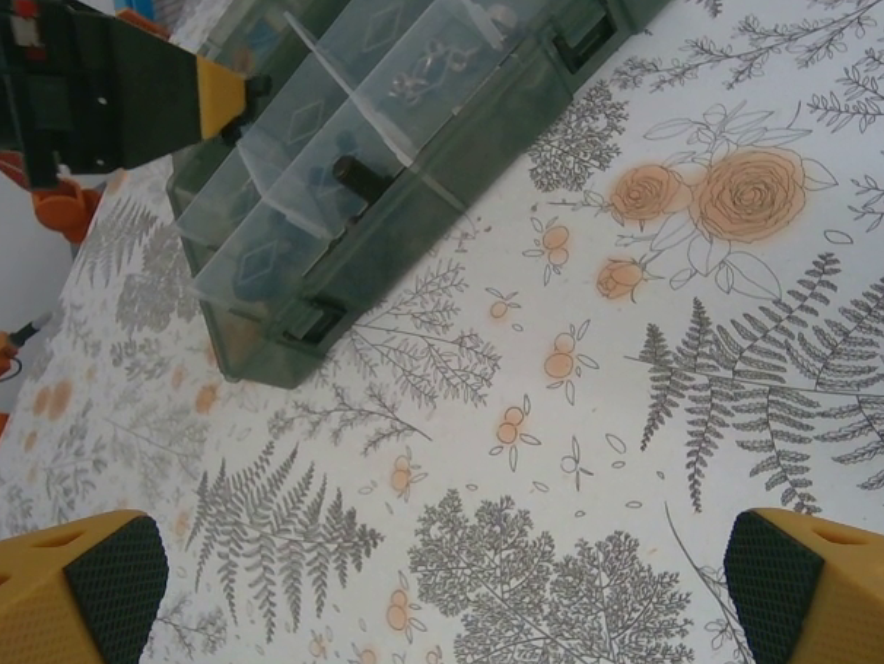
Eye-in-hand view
the translucent organiser box located at x=417, y=86 z-depth:
30.3 centimeters
the translucent organiser box located at x=417, y=86 left-right relation to gripper:
left
